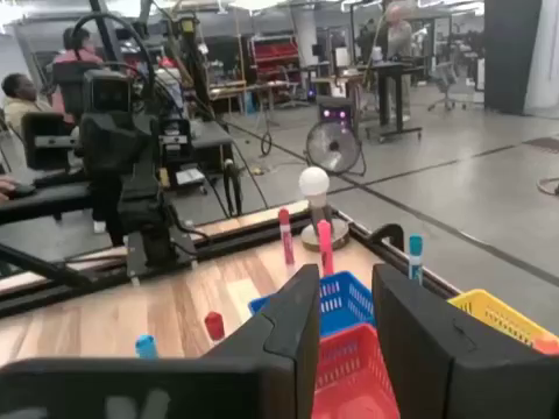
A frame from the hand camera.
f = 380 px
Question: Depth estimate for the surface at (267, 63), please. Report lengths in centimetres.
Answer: 542.1

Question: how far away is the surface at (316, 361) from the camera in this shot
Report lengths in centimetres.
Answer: 8.7

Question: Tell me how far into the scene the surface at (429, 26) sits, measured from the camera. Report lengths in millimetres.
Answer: 5152

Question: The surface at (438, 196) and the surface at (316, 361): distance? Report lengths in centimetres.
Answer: 327.5

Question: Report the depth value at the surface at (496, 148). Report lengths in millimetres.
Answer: 4093

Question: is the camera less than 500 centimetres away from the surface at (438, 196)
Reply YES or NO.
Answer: YES

